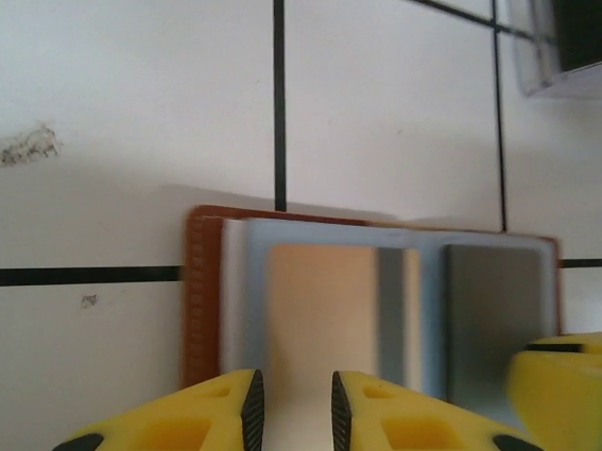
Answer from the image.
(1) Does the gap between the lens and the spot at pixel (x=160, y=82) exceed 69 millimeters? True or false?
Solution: true
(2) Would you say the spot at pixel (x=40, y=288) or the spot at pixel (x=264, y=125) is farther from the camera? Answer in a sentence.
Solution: My answer is the spot at pixel (x=264, y=125).
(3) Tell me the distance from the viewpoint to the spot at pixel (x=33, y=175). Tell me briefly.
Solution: 97 millimeters from the camera.
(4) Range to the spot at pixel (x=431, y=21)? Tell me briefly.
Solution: 162 millimeters.
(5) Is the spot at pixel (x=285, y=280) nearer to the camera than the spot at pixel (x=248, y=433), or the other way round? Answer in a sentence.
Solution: The spot at pixel (x=248, y=433) is closer.
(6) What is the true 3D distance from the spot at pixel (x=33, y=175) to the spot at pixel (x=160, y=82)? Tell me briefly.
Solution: ~40 millimeters
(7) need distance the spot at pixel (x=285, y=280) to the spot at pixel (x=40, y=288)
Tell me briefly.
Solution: Roughly 58 millimeters in a straight line.
